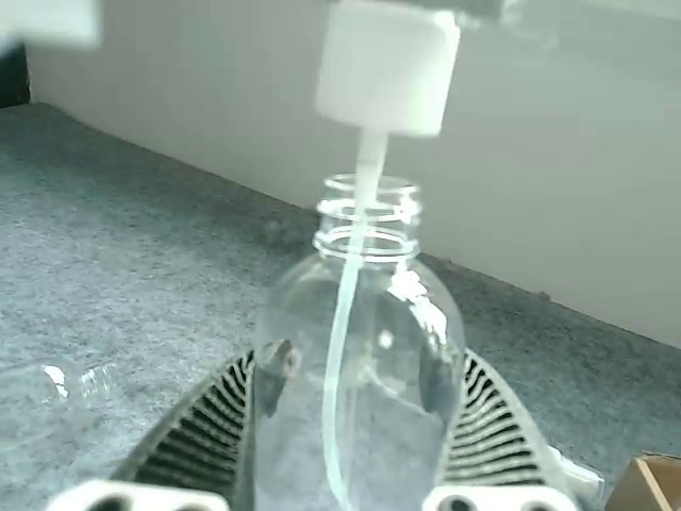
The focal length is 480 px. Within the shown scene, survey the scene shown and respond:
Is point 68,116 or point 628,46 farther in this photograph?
point 68,116

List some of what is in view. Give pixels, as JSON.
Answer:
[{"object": "empty clear bottle", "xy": [66, 385]}]

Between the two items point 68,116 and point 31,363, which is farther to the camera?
point 68,116

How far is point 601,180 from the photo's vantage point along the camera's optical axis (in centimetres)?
40.2

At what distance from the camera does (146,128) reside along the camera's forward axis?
23.47 inches

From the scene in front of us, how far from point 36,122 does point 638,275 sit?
700 millimetres

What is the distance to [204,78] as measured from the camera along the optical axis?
1.748 feet

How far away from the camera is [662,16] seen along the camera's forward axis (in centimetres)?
33.2

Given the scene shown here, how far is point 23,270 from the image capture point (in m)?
0.34

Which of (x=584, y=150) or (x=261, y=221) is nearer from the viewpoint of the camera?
(x=584, y=150)

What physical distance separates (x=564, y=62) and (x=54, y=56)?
0.61m

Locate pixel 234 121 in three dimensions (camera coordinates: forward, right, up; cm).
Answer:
(53.7, -13.2, 15.0)

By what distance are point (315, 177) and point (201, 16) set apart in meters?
0.20

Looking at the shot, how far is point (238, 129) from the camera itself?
0.54 meters

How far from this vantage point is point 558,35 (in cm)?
37.8

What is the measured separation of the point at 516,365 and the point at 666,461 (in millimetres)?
123

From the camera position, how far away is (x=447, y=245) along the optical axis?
19.00 inches

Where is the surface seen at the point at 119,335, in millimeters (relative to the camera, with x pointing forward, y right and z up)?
(302, -146, -50)
